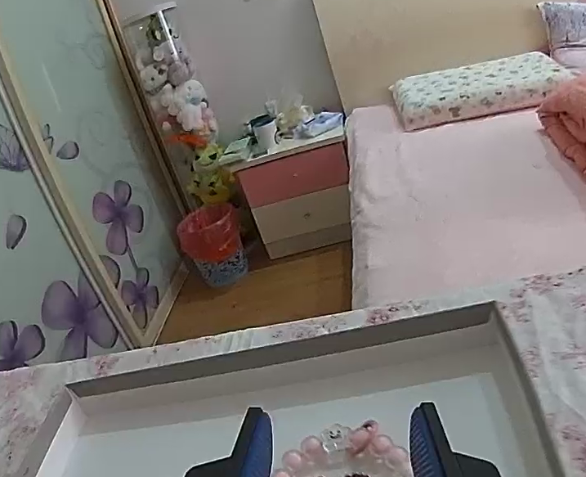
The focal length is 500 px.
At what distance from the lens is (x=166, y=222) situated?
89.88 inches

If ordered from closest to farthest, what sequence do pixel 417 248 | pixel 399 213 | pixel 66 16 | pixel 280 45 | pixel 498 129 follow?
1. pixel 417 248
2. pixel 399 213
3. pixel 498 129
4. pixel 66 16
5. pixel 280 45

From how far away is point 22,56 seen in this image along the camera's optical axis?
1471mm

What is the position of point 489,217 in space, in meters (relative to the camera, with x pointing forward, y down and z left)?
(1.066, -0.054, -0.434)

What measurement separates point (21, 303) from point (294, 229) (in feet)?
3.740

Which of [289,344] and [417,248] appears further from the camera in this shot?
[417,248]

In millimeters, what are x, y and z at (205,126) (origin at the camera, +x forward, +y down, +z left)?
(2125, -485, 380)

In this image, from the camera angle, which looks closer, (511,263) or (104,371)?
(104,371)

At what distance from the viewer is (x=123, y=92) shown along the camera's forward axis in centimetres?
212.0

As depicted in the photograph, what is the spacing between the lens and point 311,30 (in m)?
2.067

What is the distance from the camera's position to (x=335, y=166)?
6.371ft

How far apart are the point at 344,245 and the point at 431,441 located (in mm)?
1995

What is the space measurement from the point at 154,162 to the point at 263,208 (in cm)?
61.5

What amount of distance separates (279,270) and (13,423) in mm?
1693

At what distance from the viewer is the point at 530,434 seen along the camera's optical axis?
0.222 m

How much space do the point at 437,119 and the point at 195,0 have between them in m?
1.198

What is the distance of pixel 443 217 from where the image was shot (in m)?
1.130

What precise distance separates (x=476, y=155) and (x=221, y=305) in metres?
1.137

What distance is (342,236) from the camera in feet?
6.804

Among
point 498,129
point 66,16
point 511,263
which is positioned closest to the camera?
point 511,263

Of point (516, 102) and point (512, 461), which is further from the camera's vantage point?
point (516, 102)

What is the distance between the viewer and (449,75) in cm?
182.8

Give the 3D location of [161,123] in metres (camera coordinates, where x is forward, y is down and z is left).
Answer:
(2.112, -0.502, 0.574)
